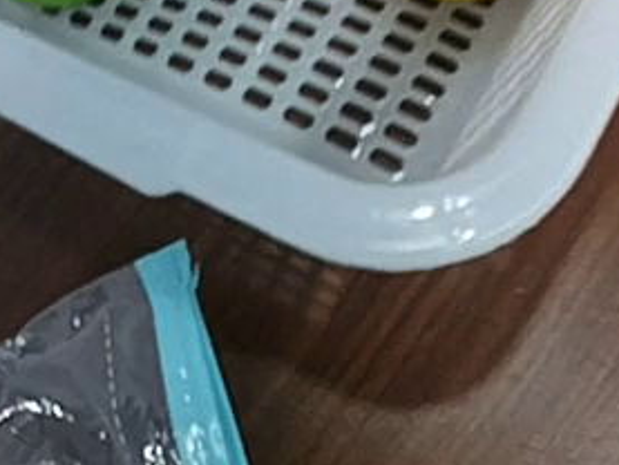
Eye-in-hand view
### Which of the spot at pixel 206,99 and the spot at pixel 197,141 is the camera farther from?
The spot at pixel 206,99.

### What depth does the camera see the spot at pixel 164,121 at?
Roughly 13.2 cm.

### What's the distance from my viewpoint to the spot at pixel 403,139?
Roughly 23.6 cm.

